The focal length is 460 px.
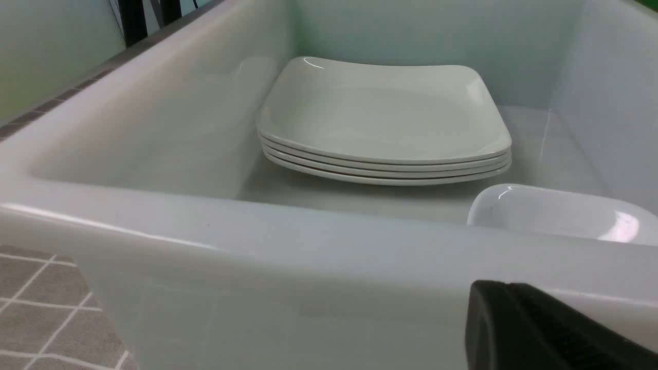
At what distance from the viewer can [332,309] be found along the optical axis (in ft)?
0.458

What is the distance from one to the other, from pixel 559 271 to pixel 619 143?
358 mm

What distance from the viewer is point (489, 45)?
1.859 feet

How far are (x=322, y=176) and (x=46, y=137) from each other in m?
0.230

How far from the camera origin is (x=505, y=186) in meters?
0.317

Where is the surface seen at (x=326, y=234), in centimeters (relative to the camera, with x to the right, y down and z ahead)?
(-0.1, 1.4, 14.9)

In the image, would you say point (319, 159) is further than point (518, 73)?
No

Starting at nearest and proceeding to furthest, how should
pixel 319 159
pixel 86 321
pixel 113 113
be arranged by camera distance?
pixel 113 113 < pixel 86 321 < pixel 319 159

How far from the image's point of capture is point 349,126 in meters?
0.465

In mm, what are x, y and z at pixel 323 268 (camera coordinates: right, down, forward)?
(-2, 23, 136)

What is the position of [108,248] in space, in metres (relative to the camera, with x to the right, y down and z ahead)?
(-0.072, 0.019, 0.152)

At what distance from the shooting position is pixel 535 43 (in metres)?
0.556

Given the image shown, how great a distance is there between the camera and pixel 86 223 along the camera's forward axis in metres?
0.153

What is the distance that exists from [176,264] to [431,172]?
28.1 centimetres

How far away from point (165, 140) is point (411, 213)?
8.40 inches

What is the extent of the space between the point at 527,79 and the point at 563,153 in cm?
12.5

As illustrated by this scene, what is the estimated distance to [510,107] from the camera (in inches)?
23.48

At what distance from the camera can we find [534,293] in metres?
0.106

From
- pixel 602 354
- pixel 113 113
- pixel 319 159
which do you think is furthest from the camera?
pixel 319 159

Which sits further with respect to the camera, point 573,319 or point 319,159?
point 319,159

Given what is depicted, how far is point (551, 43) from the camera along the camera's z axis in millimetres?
553

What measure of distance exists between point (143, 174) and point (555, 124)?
0.479 meters

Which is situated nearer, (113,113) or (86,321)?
(113,113)
